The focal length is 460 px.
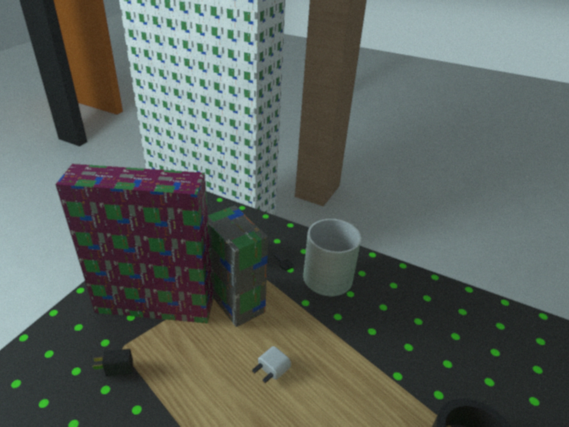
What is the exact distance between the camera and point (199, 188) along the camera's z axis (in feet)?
1.992

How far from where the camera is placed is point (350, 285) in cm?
83.0

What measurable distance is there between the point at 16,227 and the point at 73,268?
0.502 metres

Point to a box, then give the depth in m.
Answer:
(238, 264), 0.670 m

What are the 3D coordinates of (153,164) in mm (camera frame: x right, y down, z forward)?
(-570, -212, 1958)

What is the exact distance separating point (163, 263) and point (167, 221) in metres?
0.084

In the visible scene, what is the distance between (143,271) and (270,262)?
10.61 inches

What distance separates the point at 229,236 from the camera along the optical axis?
0.672 meters

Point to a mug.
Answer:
(330, 265)

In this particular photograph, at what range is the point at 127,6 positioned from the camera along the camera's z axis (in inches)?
61.95

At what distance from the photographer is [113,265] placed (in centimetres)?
68.5

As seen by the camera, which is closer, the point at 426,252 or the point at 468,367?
the point at 468,367

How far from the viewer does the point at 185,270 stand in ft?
2.236

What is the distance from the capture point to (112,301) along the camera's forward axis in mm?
735

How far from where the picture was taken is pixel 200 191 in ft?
2.014

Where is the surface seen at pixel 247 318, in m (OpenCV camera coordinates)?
(-0.062, 0.174, 0.757)

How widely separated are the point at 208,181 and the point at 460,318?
125.7cm

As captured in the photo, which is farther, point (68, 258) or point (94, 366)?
point (68, 258)

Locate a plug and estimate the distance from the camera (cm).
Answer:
(273, 363), 67.4 cm

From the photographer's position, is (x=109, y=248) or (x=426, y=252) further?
(x=426, y=252)
